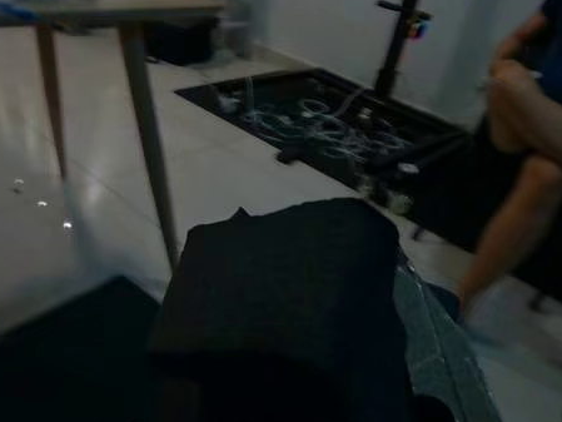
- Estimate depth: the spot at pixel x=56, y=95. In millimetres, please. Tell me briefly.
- The spot at pixel x=56, y=95 sits about 1391 mm away.
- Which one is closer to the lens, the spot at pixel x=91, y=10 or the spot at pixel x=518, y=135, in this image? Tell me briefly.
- I'd say the spot at pixel x=91, y=10.
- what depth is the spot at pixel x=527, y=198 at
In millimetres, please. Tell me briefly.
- Looks like 1159 mm.
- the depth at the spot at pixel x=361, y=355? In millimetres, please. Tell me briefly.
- It's roughly 68 mm from the lens.
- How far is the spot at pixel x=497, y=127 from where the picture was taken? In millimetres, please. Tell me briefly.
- Its depth is about 1287 mm.
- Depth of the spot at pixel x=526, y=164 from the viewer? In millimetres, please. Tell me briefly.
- It's roughly 1183 mm from the lens.
